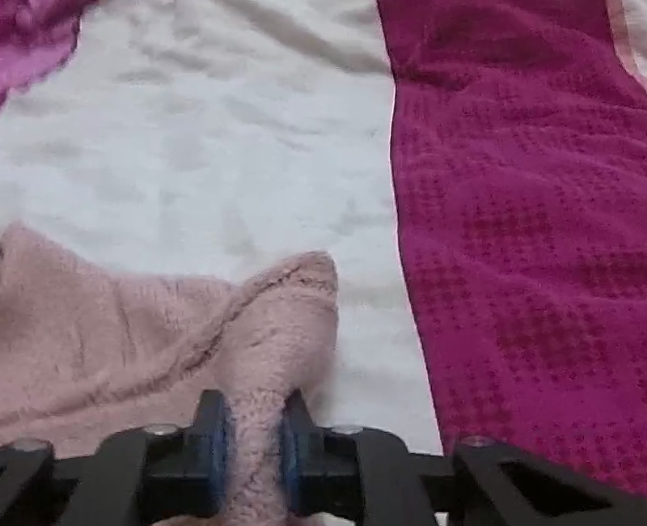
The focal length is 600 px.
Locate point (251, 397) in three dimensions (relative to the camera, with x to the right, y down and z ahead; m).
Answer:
(-0.016, 0.030, 0.130)

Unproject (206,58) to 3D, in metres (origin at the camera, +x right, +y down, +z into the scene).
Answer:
(-0.079, -0.143, 0.398)

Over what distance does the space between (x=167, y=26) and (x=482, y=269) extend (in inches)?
13.61

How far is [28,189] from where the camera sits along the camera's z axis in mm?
291

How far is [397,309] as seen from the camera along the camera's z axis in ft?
0.717

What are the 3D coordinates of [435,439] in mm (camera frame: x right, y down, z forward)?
(35, 53, 176)

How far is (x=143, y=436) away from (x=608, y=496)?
0.070 meters

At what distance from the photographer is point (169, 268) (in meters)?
0.235

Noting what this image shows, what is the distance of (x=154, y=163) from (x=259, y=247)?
0.097 meters

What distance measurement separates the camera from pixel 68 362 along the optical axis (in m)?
0.189

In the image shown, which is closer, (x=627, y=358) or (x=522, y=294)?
(x=627, y=358)

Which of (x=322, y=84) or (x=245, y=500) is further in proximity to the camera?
(x=322, y=84)

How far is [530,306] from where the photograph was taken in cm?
20.7

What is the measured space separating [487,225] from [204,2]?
31.7 centimetres

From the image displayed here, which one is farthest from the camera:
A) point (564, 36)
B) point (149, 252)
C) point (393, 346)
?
point (564, 36)

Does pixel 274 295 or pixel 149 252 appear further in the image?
pixel 149 252

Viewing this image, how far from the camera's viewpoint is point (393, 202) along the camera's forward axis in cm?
26.9

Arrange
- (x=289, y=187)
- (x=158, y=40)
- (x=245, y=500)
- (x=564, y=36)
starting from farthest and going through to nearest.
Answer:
1. (x=158, y=40)
2. (x=564, y=36)
3. (x=289, y=187)
4. (x=245, y=500)

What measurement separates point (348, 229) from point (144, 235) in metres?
0.088

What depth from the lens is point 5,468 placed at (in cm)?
7.5

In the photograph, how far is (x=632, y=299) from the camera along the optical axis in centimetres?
20.1

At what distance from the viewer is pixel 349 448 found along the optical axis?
0.314 ft

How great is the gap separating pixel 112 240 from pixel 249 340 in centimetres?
13.2
